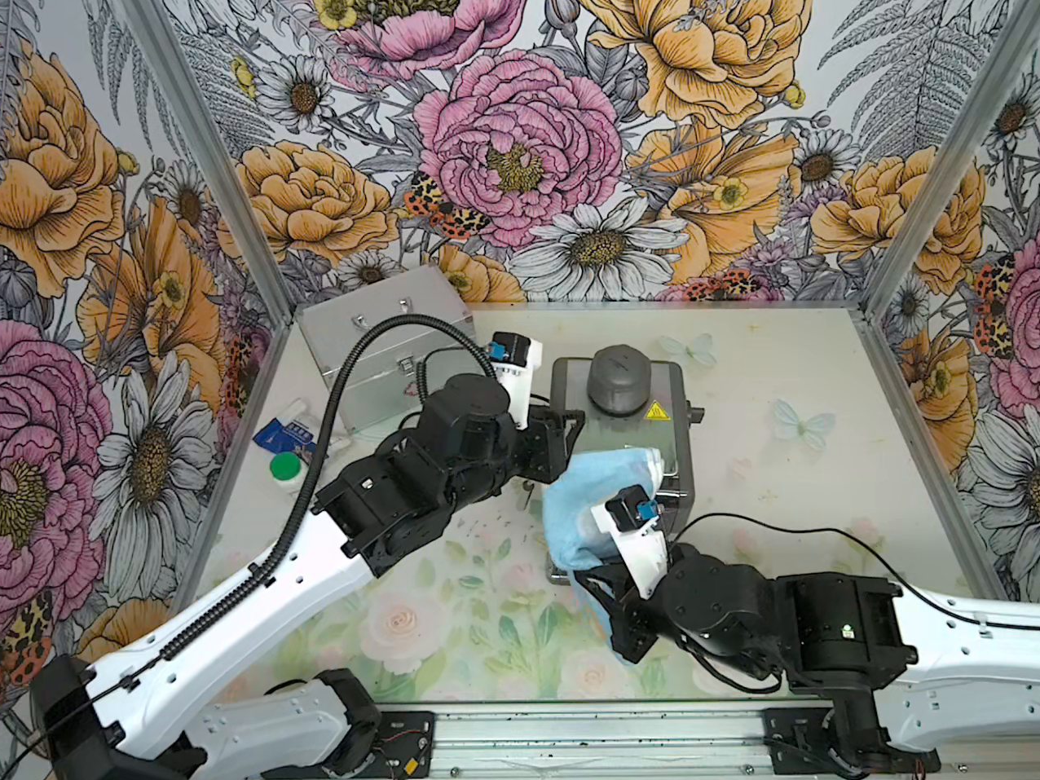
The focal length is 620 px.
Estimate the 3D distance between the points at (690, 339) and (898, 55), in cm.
55.4
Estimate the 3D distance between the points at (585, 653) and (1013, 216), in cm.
87.2
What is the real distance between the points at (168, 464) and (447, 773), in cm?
58.1
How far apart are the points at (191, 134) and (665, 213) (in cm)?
77.4
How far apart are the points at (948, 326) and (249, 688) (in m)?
1.195
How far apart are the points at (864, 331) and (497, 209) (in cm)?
76.0
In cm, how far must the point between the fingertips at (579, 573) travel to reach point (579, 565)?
3.8
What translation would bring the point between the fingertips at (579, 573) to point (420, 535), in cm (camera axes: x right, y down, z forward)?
-13.2, -7.8, -14.2
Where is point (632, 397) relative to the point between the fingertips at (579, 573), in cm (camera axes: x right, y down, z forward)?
6.9, -17.5, 11.0
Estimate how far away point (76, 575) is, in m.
0.730
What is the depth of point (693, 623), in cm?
44.3
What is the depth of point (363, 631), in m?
0.849
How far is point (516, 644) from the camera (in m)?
0.834
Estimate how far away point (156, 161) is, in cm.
88.1
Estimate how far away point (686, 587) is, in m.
0.462
